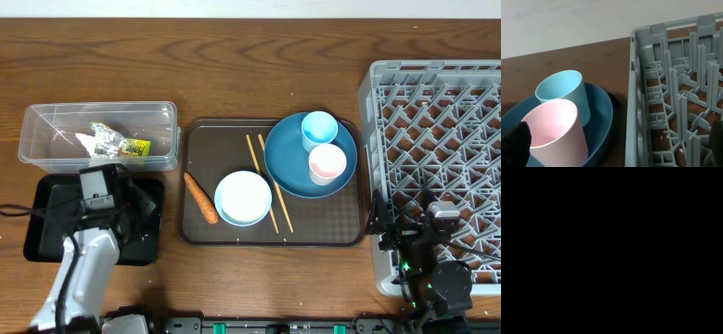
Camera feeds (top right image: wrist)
lateral correction for the pink cup @ (557, 130) = left
camera range to the pink cup @ (557, 130) = 25.8 cm
